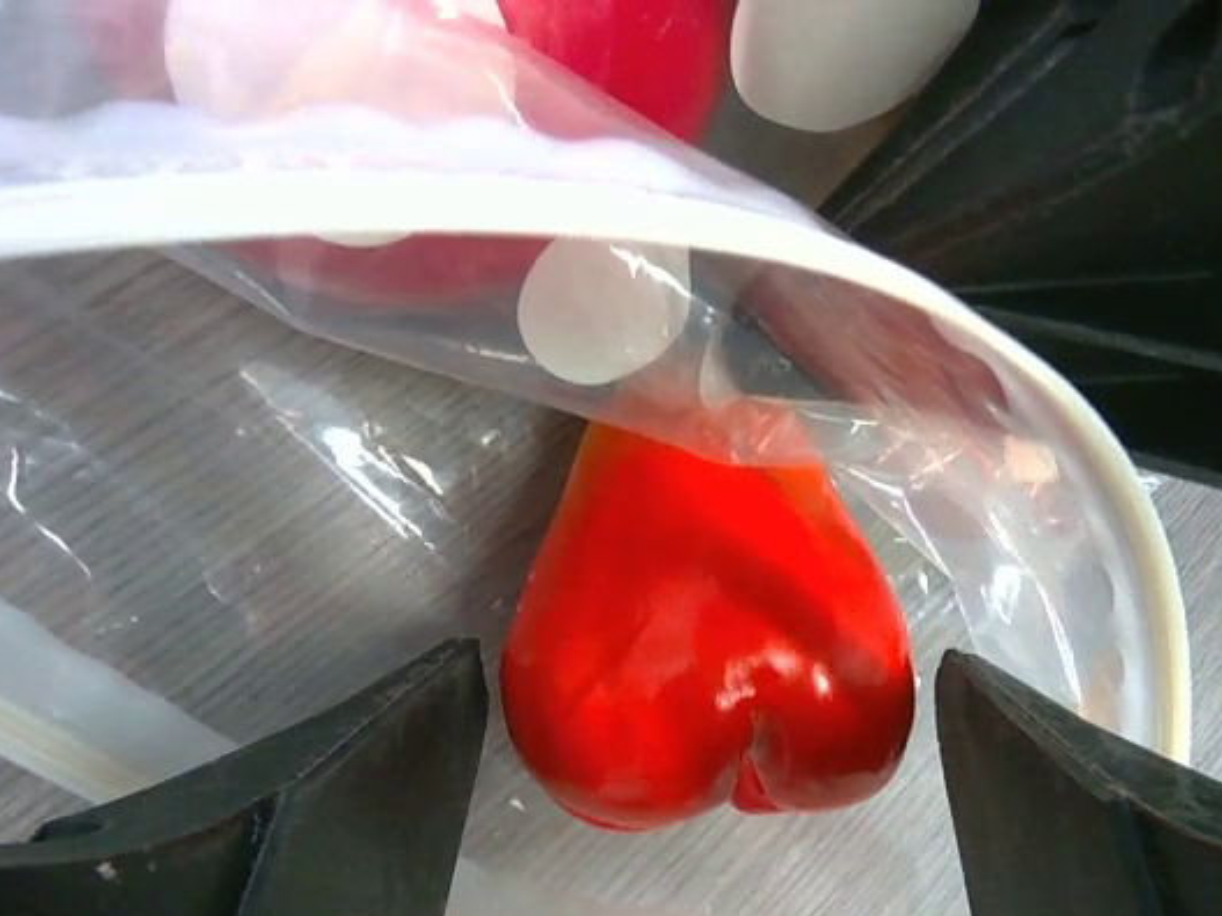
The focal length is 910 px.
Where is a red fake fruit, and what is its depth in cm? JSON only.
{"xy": [708, 650], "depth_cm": 13.0}
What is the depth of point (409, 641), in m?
0.154
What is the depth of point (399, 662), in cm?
15.3
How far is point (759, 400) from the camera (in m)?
0.132
